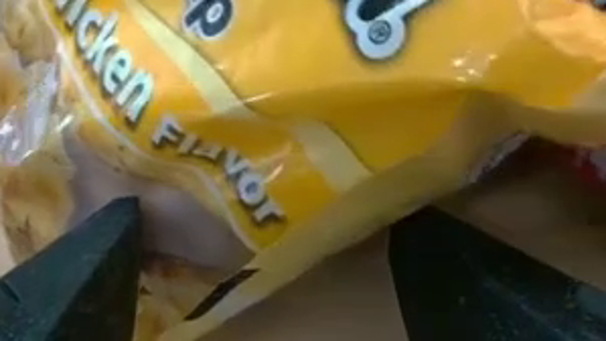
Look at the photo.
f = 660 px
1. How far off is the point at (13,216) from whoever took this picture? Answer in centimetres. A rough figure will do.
12 centimetres
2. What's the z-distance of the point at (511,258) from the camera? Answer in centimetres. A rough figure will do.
9 centimetres
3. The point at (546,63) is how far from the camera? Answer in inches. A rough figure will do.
3 inches
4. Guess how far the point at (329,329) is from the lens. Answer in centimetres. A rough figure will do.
12 centimetres
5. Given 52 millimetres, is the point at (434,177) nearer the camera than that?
no
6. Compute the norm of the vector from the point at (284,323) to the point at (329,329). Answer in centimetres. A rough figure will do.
1 centimetre
